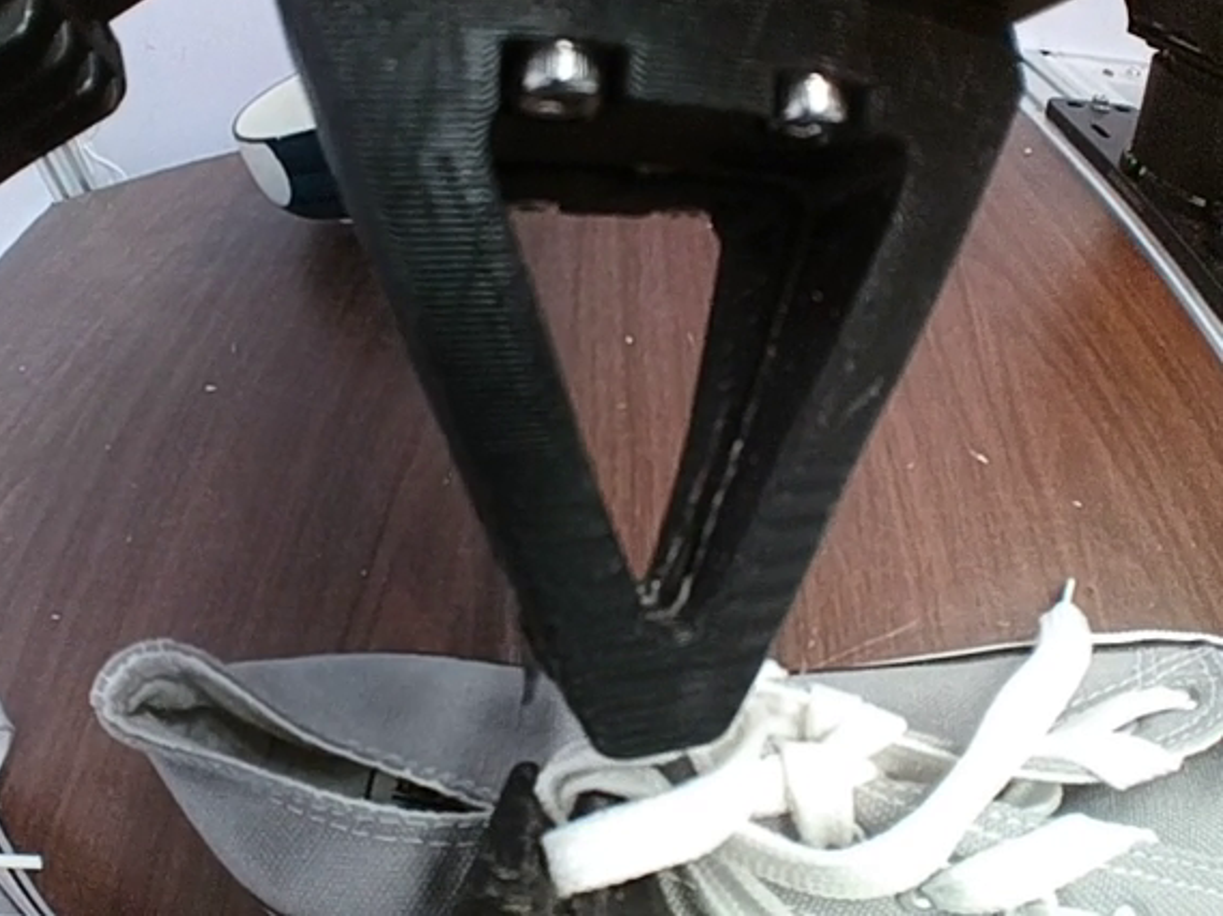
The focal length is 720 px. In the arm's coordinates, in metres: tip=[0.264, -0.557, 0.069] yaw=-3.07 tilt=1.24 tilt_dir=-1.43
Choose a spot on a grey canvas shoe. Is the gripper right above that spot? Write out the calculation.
Grey canvas shoe: pixel (1039, 777)
Where the gripper would land: (608, 865)
Gap right in the image ≈ 0.075 m
Gap up in the image ≈ -0.005 m (as if seen from straight overhead; perspective puts the point's pixel above the landing spot)
Image right, in the arm's axes = (cos(yaw), sin(yaw)) = (cos(-3.07), sin(-3.07)) = (-0.997, -0.072)
Image up, in the arm's axes = (-sin(yaw), cos(yaw)) = (0.072, -0.997)
Move = gap right × image right + gap up × image up = 0.075 × (-0.997, -0.072) + (-0.005) × (0.072, -0.997) = (-0.075, 0.000) m
New position = tip + move = (0.264, -0.557) + (-0.075, 0.000) = (0.189, -0.557) m
Distance to move = √((-0.075)² + 0.000²) = 0.075 m
Lined up (within 0.02 m)? 0.075 ≥ 0.02, so no
